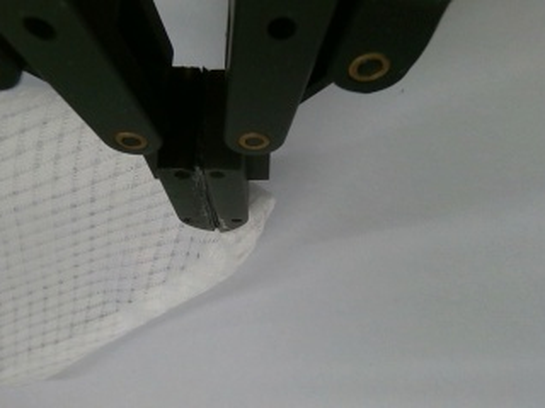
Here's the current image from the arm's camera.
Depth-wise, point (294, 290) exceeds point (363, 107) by 0.03 metres.
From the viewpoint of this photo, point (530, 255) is 0.13 metres away.
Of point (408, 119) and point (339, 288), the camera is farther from point (339, 288).
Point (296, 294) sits 0.16 metres from the camera.
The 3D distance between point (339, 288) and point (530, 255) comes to 0.07 metres.
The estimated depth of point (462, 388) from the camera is 0.16 metres.
